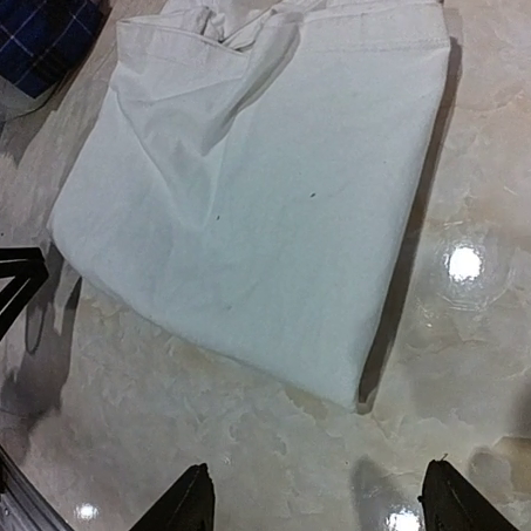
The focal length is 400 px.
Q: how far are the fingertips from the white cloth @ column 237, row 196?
Approximately 15.3 centimeters.
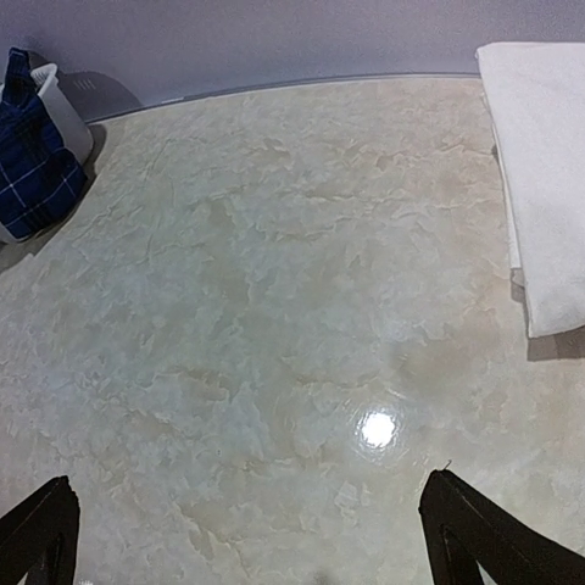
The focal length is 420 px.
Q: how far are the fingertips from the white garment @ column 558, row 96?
Approximately 31.3 centimeters.
